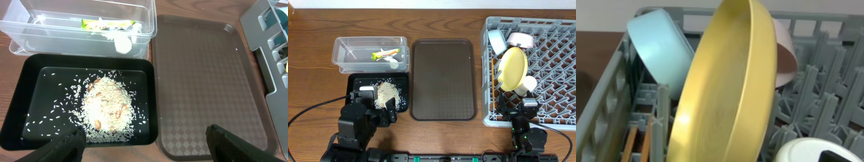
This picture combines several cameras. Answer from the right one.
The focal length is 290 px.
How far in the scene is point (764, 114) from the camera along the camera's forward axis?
0.147 metres

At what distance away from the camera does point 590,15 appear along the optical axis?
56.4cm

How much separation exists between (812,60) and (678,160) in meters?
0.309

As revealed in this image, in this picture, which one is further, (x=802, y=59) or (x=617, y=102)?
(x=802, y=59)

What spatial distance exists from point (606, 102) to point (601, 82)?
0.019 m

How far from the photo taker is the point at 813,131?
0.323m

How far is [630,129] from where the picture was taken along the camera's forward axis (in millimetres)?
325

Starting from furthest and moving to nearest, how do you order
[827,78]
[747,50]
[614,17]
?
1. [614,17]
2. [827,78]
3. [747,50]

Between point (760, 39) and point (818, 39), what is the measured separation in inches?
14.30

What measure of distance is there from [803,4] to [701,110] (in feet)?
1.396

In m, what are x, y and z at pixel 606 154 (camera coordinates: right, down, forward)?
(-0.100, 0.065, 0.245)

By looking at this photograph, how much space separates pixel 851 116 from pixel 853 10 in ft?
1.135

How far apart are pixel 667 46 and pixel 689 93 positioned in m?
0.060

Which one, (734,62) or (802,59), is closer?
(734,62)

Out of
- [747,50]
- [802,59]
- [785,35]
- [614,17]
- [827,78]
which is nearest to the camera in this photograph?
[747,50]

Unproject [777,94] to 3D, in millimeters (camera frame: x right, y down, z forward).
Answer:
(76, 18, 418)

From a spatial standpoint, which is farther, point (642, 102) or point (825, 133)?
point (642, 102)

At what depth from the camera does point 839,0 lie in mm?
633

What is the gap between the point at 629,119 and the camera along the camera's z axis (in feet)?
1.102

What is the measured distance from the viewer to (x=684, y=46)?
32.9 centimetres

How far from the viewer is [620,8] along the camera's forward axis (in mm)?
566

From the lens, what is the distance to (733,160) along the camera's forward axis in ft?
0.472

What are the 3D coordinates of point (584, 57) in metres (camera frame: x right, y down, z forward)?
(-0.241, -0.043, 0.484)
